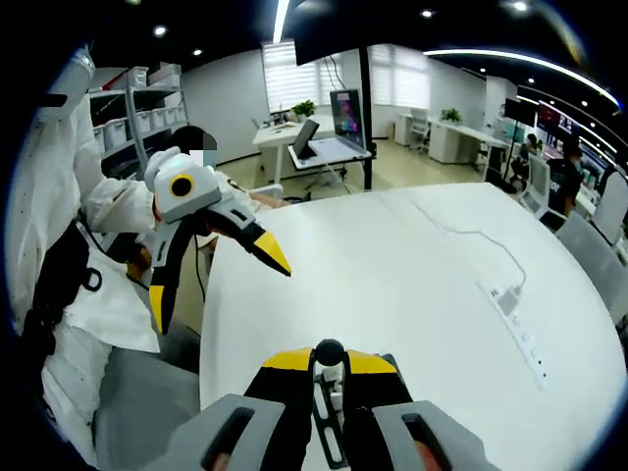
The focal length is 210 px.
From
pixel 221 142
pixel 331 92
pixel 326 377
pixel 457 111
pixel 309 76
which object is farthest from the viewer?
pixel 221 142

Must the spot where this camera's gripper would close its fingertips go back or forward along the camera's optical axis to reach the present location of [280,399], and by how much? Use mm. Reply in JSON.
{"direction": "back", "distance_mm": 70}

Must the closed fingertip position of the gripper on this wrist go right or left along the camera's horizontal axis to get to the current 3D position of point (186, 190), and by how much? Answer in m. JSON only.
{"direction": "left", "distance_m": 0.148}

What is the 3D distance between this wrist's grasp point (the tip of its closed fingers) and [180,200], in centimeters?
20.2

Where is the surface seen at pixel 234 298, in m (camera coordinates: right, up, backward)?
(-0.178, -0.097, -0.380)

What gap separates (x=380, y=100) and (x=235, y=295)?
479.6cm

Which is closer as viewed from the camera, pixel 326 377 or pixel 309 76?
pixel 326 377

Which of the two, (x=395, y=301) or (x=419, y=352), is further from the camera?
(x=395, y=301)

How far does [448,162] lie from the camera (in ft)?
9.938

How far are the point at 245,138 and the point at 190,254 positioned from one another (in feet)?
10.286

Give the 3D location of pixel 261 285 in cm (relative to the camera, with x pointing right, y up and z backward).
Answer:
(-12.5, -7.1, -40.4)

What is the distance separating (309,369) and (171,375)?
12.41 inches

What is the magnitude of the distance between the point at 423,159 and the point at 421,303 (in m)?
3.742

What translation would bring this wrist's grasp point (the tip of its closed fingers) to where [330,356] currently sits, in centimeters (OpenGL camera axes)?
(0.0, -0.2, 1.2)

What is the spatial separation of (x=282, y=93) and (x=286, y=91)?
0.089 m

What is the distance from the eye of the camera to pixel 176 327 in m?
0.337

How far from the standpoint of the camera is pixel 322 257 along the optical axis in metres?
0.454

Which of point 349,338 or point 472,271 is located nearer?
point 349,338

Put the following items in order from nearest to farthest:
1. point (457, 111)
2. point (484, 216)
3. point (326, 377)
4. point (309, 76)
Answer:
point (326, 377)
point (484, 216)
point (457, 111)
point (309, 76)

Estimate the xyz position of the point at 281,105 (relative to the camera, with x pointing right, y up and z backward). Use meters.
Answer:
(-0.832, 2.843, -3.322)

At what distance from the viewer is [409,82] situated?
3229mm

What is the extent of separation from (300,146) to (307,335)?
2.154ft

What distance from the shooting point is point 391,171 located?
2.742m

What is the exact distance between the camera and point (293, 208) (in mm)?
621

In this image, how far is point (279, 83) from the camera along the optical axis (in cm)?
307.6

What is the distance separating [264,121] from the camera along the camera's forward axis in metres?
3.262

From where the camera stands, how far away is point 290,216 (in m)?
0.589
